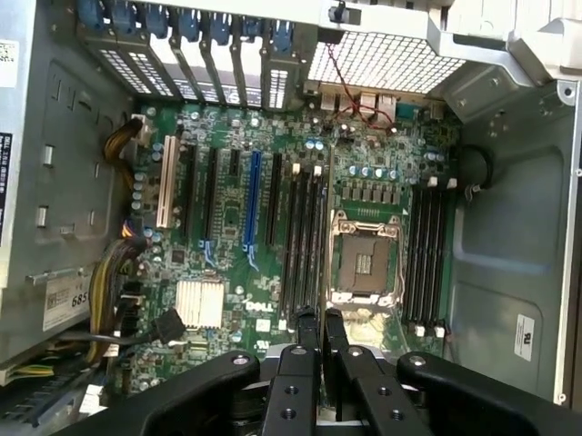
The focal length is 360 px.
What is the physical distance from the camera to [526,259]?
0.265m

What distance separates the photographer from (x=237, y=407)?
0.097 meters

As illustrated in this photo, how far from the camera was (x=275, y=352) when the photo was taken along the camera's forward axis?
11.6 centimetres

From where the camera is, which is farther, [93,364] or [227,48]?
[93,364]

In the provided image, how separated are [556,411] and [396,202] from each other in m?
0.292

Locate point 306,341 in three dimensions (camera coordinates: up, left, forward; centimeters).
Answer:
(-4.2, -0.5, 12.5)

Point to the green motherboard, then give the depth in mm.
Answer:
[237,273], 351 mm

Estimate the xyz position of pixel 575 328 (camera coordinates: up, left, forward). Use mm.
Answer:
(-65, -175, 217)

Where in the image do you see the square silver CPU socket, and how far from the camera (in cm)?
(364, 259), 35.8 cm

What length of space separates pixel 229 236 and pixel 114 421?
0.279 metres

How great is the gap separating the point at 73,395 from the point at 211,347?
11.8 centimetres

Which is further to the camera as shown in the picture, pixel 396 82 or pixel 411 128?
pixel 411 128

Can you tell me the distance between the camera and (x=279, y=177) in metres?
0.347

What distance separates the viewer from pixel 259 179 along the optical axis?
34.5cm

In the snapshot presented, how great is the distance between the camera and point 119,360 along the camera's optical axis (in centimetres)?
33.0

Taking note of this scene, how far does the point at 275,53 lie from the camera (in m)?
0.244

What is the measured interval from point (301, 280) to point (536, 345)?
0.636ft

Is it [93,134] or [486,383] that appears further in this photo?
[93,134]

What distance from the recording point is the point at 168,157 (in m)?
0.333
